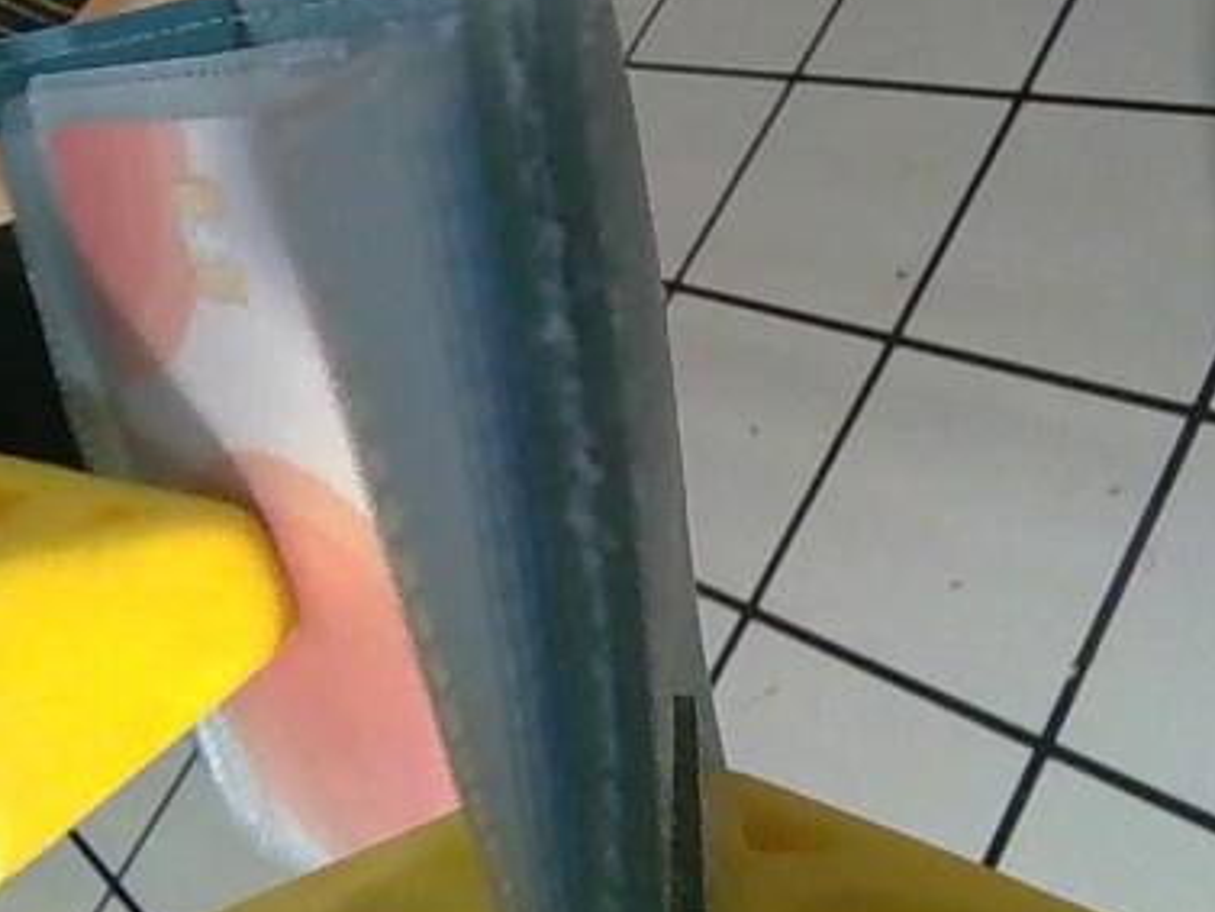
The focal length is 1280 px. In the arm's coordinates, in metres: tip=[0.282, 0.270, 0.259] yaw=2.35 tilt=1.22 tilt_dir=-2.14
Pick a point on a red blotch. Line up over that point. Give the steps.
Red blotch: at (304, 684)
Spot straight below the gripper: below the picture
Offset right in the picture ≈ -0.043 m
Offset up in the picture ≈ 0.027 m
Picture right, in the arm's axes = (cos(yaw), sin(yaw)) = (cos(2.35), sin(2.35)) = (-0.703, 0.711)
Picture up, in the arm's axes = (-sin(yaw), cos(yaw)) = (-0.711, -0.703)
Move = offset right · picture right + offset up · picture up = -0.043 · (-0.703, 0.711) + 0.027 · (-0.711, -0.703) = (0.011, -0.050) m
New position = tip + move = (0.282, 0.270) + (0.011, -0.050) = (0.293, 0.220) m
Length of the move = √(0.011² + (-0.050)²) = 0.051 m
Lined up before the move (within 0.02 m)? 0.051 ≥ 0.02, so no
